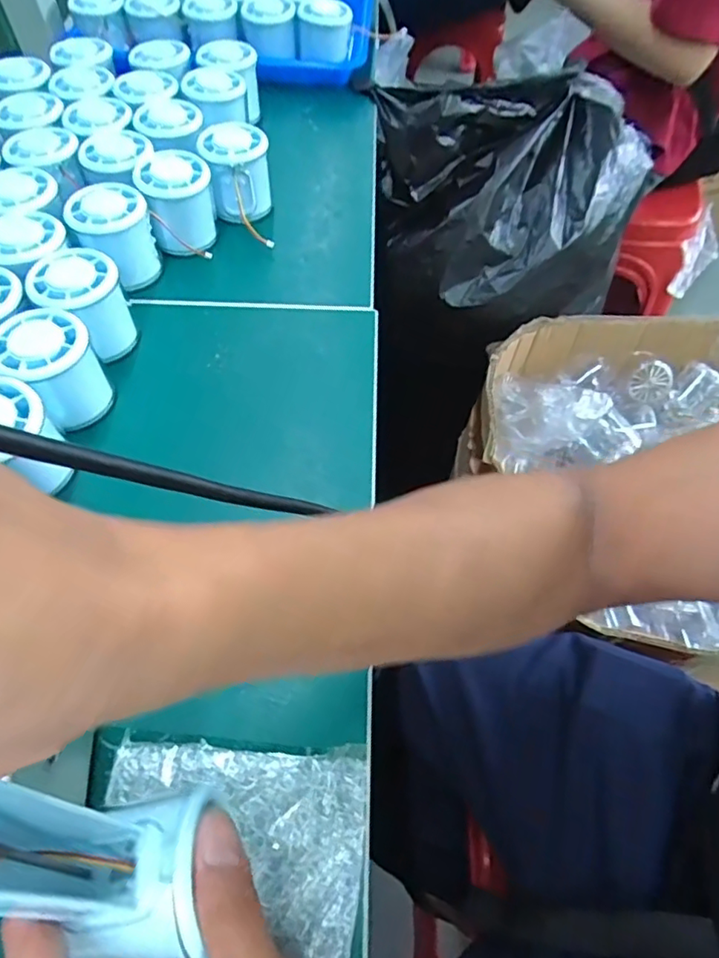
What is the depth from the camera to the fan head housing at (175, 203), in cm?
45.1
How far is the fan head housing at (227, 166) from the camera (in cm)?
47.2
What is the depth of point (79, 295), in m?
0.366
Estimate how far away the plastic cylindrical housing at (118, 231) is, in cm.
43.0
